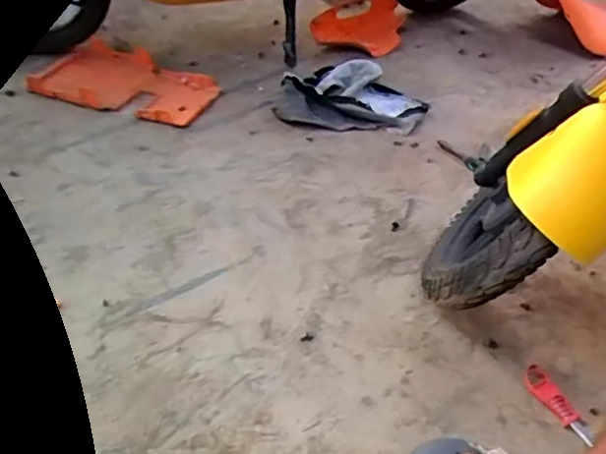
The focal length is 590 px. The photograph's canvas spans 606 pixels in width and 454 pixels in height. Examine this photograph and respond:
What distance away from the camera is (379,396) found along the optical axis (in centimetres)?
85.7

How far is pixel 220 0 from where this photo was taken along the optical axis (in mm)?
1571

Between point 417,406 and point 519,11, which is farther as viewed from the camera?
point 519,11

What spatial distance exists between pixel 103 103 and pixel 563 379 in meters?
1.087

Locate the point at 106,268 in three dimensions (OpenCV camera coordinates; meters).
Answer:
(-0.333, 0.071, 0.996)

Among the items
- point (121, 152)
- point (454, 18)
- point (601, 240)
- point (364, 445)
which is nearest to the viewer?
point (601, 240)

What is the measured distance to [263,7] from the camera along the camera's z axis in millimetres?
1743

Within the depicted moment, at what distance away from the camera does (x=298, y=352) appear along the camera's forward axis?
90.3 centimetres

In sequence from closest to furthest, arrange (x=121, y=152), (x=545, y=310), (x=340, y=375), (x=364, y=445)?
1. (x=364, y=445)
2. (x=340, y=375)
3. (x=545, y=310)
4. (x=121, y=152)

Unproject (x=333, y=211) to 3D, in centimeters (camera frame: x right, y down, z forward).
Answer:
(6.1, -3.0, 115.1)

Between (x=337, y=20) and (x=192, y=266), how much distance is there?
3.227 ft

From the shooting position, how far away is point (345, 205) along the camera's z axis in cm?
116.5

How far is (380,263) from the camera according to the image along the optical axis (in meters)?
1.054

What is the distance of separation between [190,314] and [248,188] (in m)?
0.335

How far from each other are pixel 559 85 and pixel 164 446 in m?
1.411

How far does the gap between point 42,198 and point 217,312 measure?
1.405 feet

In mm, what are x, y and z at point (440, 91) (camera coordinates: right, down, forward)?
(362, -356, 1548)

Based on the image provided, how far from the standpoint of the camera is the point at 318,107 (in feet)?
4.519

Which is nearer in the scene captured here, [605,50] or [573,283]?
[573,283]

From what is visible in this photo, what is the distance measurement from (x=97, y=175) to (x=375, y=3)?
1108 millimetres

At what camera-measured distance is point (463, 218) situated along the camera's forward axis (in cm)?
105.2

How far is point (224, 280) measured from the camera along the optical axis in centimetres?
99.1

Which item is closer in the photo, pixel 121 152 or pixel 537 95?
pixel 121 152
